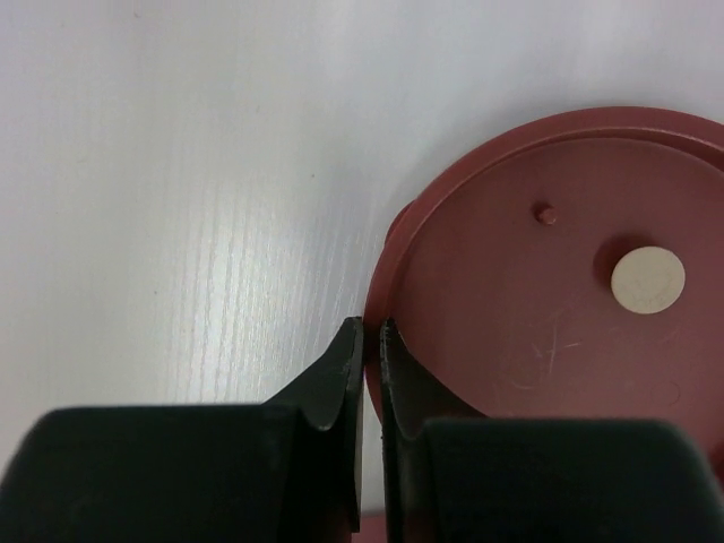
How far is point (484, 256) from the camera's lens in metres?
0.142

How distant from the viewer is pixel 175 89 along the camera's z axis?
0.146 metres

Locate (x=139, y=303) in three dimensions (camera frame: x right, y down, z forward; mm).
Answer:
(-85, 12, 163)

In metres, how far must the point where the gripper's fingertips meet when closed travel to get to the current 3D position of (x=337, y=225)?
0.037

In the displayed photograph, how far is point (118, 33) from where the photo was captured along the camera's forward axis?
14.4cm

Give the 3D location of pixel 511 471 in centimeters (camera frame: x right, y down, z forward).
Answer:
(1.0, 1.4, 3.1)

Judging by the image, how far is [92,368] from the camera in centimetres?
17.1

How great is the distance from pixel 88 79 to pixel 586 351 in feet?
0.626

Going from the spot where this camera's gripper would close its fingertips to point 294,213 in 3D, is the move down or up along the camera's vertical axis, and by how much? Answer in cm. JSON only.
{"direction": "up", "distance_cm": 3.9}

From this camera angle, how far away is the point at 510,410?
0.507 feet

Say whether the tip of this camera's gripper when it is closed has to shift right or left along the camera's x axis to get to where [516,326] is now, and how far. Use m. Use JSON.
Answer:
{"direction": "right", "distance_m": 0.048}

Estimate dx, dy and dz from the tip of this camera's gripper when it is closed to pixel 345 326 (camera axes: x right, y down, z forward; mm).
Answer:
(-8, -2, -12)

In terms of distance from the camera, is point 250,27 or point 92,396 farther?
point 92,396

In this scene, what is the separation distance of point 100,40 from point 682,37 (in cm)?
18.2

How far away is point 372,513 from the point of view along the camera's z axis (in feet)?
0.564

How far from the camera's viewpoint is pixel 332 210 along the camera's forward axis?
14.8 cm

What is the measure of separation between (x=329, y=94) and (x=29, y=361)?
157mm

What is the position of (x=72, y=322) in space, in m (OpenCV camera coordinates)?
(-0.113, 0.020, 0.168)

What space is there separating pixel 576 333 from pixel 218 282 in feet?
0.407

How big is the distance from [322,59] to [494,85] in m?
0.054

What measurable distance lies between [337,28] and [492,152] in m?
0.062

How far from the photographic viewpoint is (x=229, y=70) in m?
0.143

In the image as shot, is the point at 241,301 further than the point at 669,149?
Yes

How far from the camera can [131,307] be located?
0.164m

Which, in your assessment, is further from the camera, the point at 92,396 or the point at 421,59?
the point at 92,396
